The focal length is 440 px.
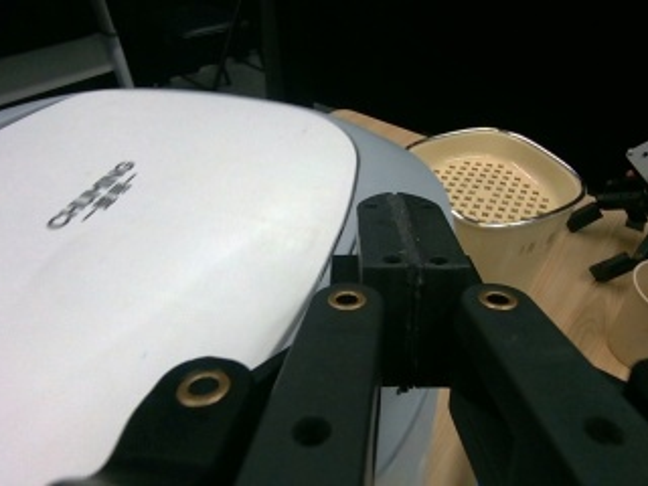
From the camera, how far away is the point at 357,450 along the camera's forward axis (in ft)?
0.160

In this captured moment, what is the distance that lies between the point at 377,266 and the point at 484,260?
29.7 centimetres

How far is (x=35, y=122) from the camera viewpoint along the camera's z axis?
18.6 cm

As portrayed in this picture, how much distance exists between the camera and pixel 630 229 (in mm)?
510

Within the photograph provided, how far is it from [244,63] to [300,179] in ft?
7.846

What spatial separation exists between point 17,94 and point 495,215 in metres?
1.929

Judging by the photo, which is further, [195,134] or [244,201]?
[195,134]

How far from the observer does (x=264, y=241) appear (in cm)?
13.5

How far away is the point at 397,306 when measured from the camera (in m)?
0.087

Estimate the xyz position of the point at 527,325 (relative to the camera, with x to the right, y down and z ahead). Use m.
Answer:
(0.033, 0.013, 0.068)

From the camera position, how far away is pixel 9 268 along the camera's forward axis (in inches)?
5.10

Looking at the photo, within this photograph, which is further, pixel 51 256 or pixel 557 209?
pixel 557 209

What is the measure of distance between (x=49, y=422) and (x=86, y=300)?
0.031m

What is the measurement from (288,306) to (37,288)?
70 millimetres

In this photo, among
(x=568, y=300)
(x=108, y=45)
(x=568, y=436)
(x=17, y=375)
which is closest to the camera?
(x=568, y=436)

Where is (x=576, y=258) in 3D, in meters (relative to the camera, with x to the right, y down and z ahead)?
(0.290, 0.017, 0.479)

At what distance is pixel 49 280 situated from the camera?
12.6cm

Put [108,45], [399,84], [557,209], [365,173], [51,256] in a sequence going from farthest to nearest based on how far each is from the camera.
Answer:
[108,45], [399,84], [557,209], [365,173], [51,256]

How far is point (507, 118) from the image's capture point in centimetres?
114.6

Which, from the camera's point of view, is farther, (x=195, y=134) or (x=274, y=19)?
(x=274, y=19)

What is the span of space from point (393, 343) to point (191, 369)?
0.134 feet

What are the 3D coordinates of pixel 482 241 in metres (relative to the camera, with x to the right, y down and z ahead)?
(0.127, -0.001, 0.340)

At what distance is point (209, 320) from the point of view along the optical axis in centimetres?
11.6
